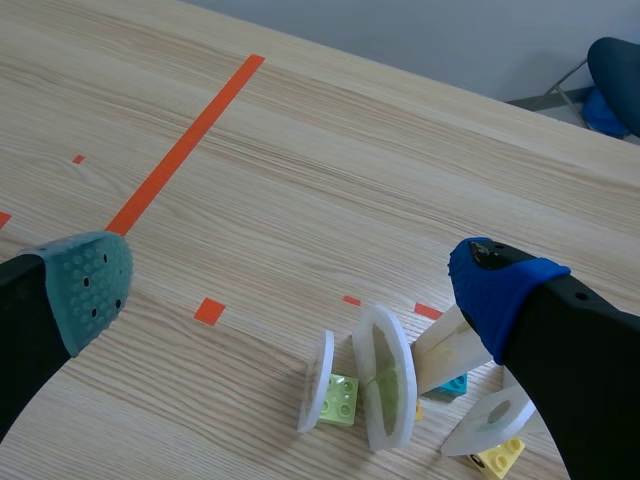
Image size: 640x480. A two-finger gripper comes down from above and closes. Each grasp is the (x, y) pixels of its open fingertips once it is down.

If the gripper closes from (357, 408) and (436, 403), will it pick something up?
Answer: Yes

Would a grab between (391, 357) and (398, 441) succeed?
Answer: No

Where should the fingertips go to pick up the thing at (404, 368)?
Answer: [[355, 372], [427, 373]]

